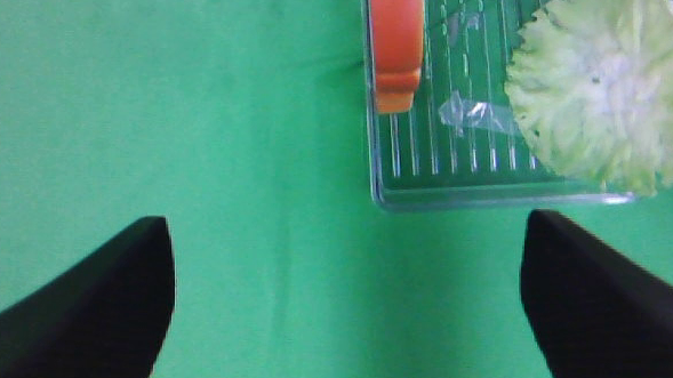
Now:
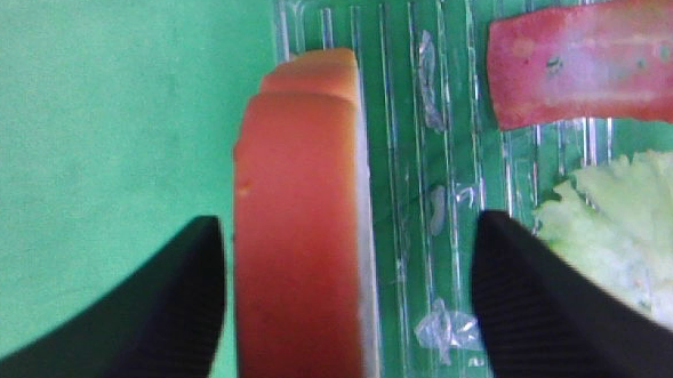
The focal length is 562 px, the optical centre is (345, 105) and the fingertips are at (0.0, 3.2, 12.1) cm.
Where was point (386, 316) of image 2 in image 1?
[420, 102]
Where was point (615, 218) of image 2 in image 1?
[573, 29]
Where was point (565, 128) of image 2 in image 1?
out of view
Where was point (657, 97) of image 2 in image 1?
out of view
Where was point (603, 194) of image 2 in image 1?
[566, 15]
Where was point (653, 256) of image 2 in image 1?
[596, 40]
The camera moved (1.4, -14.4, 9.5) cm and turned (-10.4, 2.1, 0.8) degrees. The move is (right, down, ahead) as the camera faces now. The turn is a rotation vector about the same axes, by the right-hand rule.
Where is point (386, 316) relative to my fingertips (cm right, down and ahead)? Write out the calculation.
Match in image 1: (420, 102)
Lens distortion: small
With the camera's turn undone = (420, 102) rotated by (10.4, -2.1, -0.8) degrees = (399, -2)
Parallax in y = -2 − 316 = -318 px
Pixels from centre = -2 − 105 = -107 px
Depth = (focal length × move down − pixels from centre × move ahead) ÷ parallax = (562 × (-14.4) − (-107) × 9.5) ÷ (-318) = (-8092.8 − (-1016.5)) ÷ (-318) = -7076.3 ÷ (-318) = 22.3 cm
Right of the camera = (x − centre x) × depth ÷ focal length = (386 − 345) × 22.3 ÷ 562 = 1.6 cm
Down from the camera = (y − centre y) × depth ÷ focal length = (316 − 105) × 22.3 ÷ 562 = 8.4 cm
From the fingertips = (right, down, depth) − fingertips = (1.6, 8.4, 22.3) − (0.0, 3.2, 12.1) = (1.6, 5.2, 10.2) cm
Between the fingers? no
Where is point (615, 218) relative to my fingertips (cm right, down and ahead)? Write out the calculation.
Match in image 1: (573, 29)
Lens distortion: small
With the camera's turn undone = (573, 29) rotated by (10.4, -2.1, -0.8) degrees = (557, -80)
Parallax in y = -80 − 218 = -298 px
Pixels from centre = -80 − 105 = -185 px
Depth = (focal length × move down − pixels from centre × move ahead) ÷ parallax = (562 × (-14.4) − (-185) × 9.5) ÷ (-298) = (-8092.8 − (-1757.5)) ÷ (-298) = -6335.3 ÷ (-298) = 21.3 cm
Right of the camera ≈ 10.0 cm
Down from the camera ≈ 4.2 cm
From the fingertips = (right, down, depth) − fingertips = (10.0, 4.2, 21.3) − (0.0, 3.2, 12.1) = (10.0, 1.0, 9.2) cm
Between the fingers? no
